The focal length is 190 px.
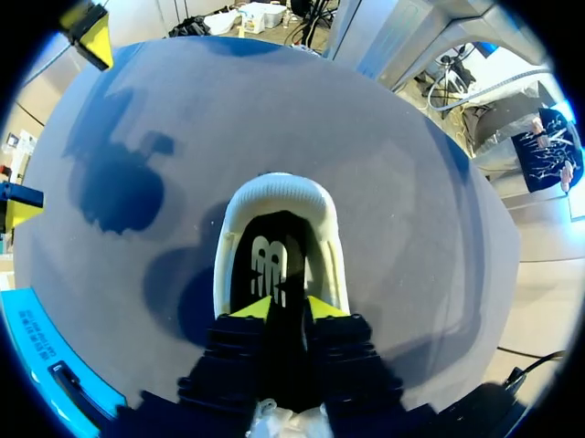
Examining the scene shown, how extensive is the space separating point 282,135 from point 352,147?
0.084 m

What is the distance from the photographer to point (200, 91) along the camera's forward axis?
192 millimetres

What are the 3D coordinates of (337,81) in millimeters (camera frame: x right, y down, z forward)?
(69, -211, 225)

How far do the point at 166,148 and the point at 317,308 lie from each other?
0.726 feet

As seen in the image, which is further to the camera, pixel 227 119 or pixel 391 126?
pixel 391 126

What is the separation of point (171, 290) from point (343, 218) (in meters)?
0.195

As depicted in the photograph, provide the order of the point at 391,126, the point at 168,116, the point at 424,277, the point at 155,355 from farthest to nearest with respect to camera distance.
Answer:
the point at 391,126 > the point at 424,277 > the point at 168,116 > the point at 155,355

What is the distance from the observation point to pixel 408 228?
0.211m

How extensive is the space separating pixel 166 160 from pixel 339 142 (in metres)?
0.201

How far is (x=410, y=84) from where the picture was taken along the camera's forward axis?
1336 millimetres

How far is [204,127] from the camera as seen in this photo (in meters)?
0.187

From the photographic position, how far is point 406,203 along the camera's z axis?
0.704 ft

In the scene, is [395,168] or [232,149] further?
[395,168]

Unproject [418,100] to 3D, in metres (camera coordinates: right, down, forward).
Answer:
(1.254, -1.211, 1.307)

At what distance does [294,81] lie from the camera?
0.699 feet

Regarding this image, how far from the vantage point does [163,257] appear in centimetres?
16.4

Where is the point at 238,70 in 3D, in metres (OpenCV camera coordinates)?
(-0.075, -0.217, 0.203)

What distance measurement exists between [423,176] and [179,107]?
348 millimetres

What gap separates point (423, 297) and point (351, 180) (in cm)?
18.9

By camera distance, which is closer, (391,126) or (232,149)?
(232,149)

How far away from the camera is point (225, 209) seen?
7.10 inches

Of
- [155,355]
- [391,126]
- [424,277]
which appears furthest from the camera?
[391,126]

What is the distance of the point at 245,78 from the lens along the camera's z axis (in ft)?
0.667
